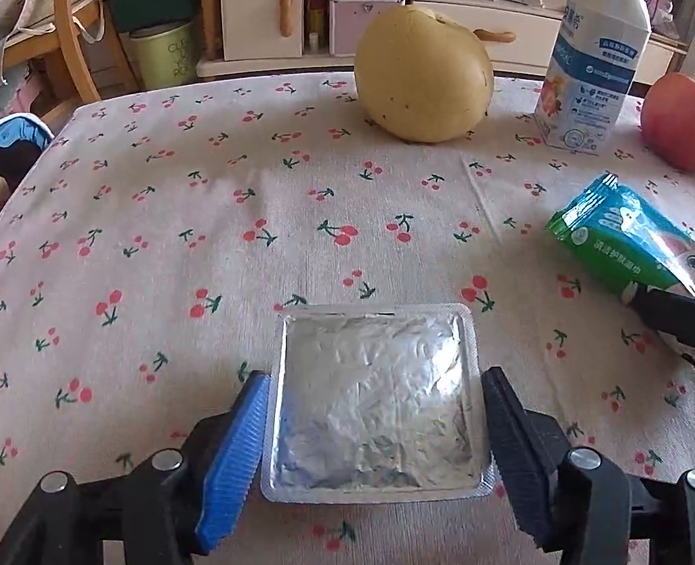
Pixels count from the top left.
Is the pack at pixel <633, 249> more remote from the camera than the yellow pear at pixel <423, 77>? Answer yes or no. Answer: no
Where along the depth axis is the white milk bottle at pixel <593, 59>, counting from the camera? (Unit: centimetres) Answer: I'd say 18.4 centimetres.
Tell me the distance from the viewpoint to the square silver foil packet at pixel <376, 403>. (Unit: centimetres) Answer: 11.1 centimetres or so.
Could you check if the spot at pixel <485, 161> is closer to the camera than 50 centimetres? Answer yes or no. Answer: yes
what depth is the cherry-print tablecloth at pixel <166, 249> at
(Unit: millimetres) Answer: Depth: 178 millimetres.
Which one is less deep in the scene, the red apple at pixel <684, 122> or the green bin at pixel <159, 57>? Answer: The closer one is the red apple.
